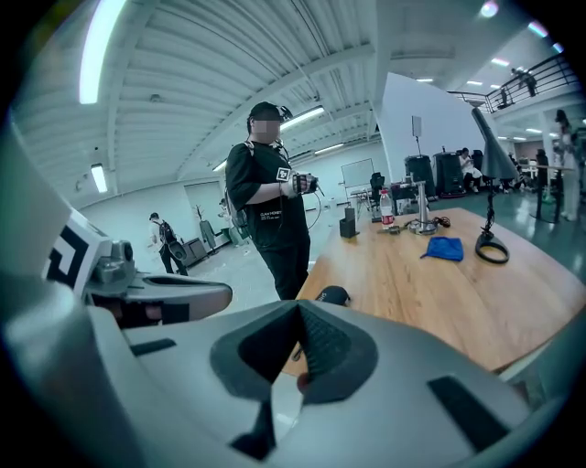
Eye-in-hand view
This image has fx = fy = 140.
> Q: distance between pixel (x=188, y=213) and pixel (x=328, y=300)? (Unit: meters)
5.146 m
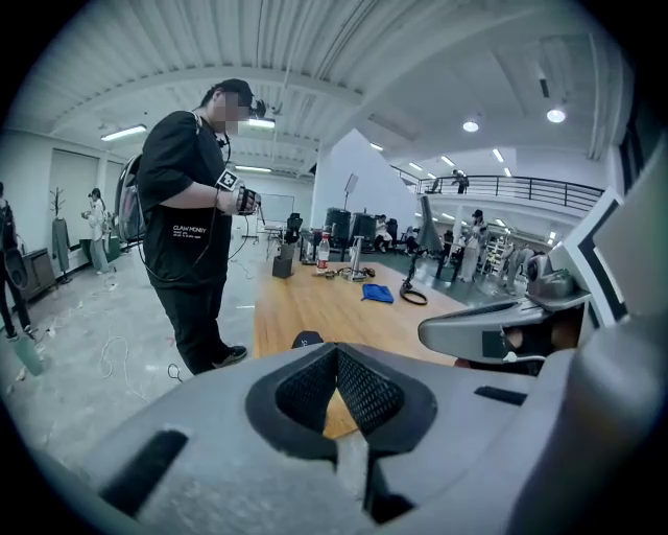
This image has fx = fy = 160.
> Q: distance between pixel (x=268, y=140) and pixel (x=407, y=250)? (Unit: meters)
4.975 m
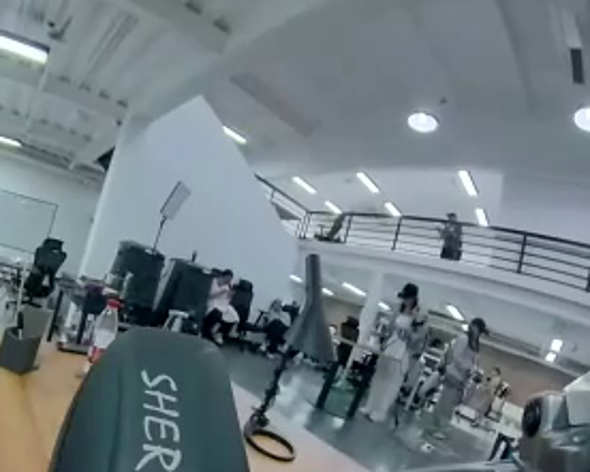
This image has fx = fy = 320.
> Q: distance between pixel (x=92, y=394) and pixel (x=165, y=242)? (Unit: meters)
4.115 m
